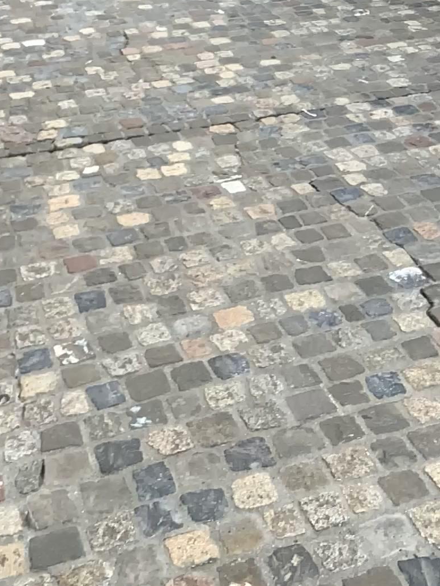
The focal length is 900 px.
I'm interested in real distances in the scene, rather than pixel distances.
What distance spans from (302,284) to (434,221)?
558 millimetres

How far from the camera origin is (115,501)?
1930 millimetres

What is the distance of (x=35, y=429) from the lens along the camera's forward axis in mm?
2112

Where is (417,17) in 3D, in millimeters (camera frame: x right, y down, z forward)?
(1065, -1482, 4718)

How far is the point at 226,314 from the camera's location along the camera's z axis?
2.46m

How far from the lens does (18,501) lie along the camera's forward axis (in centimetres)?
194

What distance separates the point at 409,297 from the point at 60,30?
286cm

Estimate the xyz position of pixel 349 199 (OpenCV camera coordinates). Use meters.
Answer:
(0.43, -0.31, 2.96)

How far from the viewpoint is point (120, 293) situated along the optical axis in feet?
8.38

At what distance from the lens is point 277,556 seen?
180 cm

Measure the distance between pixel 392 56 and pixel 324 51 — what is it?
0.33m

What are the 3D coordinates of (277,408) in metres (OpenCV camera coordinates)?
(0.13, 0.27, 2.16)

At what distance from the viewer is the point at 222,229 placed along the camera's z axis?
2.83 m

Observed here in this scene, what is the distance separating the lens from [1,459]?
204 centimetres

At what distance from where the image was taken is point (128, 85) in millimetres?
3911

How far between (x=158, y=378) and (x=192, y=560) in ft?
1.81

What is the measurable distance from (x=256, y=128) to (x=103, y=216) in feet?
2.81
